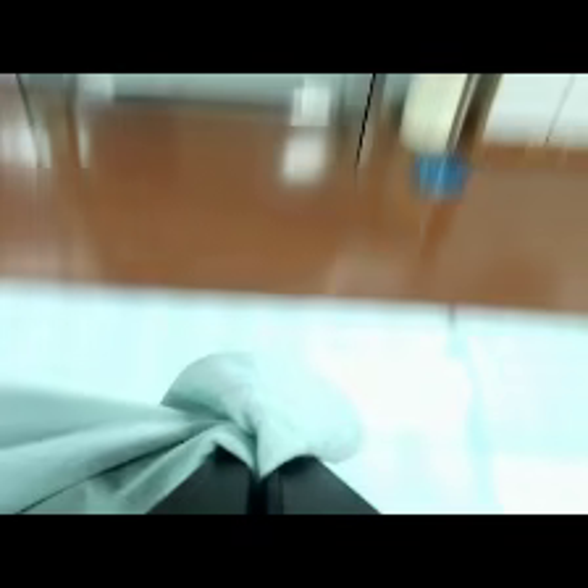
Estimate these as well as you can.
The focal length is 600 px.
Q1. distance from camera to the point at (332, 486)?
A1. about 14.5 cm

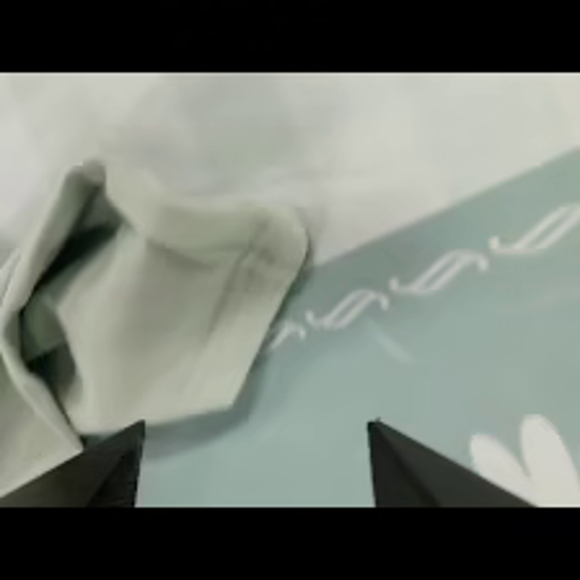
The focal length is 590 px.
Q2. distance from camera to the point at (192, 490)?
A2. about 28.1 cm

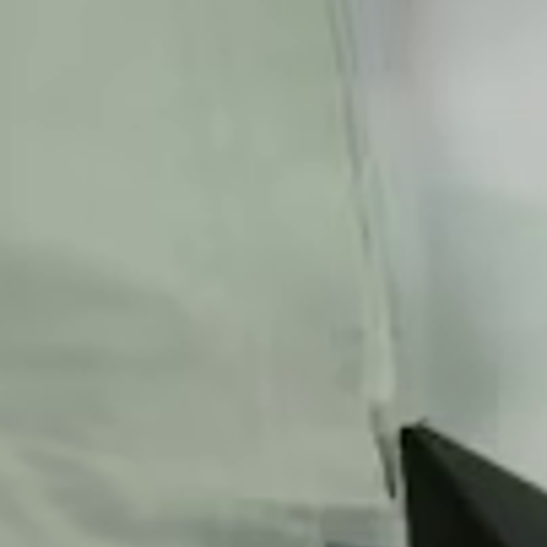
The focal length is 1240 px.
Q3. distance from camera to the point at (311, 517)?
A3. about 25.4 cm

